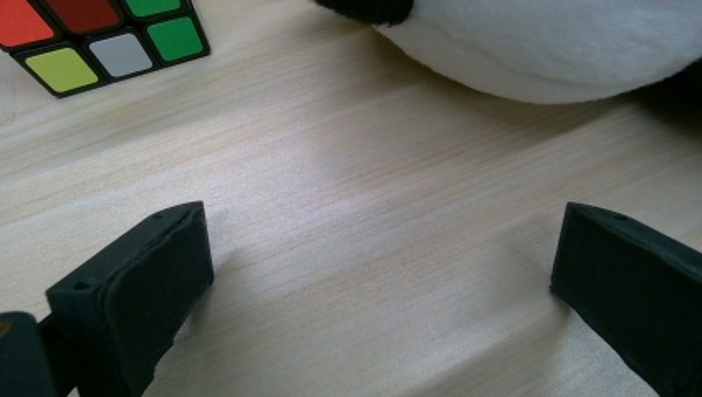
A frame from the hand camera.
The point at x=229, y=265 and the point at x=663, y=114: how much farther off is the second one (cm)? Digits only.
2.4
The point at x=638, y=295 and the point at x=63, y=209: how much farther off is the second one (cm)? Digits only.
4.2
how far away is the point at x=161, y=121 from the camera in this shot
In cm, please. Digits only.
12.0
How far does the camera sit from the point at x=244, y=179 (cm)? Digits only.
11.1
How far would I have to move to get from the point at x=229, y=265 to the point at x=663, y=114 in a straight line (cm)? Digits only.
15.0
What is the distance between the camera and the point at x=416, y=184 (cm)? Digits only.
11.0
